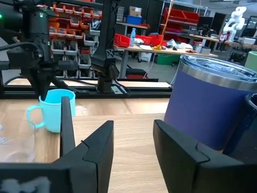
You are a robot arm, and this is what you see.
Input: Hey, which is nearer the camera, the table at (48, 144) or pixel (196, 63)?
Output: Depth-wise, of the table at (48, 144) and pixel (196, 63), the nearer is pixel (196, 63).
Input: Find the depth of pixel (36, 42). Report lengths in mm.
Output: From the viewpoint of this photo, pixel (36, 42) is 357 millimeters away.
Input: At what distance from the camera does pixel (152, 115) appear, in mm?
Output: In camera coordinates, pixel (152, 115) has a depth of 306 millimeters.
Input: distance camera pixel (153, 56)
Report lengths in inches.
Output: Measured from the camera, pixel (153, 56) is 173.8 inches away.
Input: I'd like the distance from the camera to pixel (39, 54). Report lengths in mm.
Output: The depth of pixel (39, 54) is 349 millimeters.
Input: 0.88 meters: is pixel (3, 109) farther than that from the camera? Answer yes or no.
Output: No.
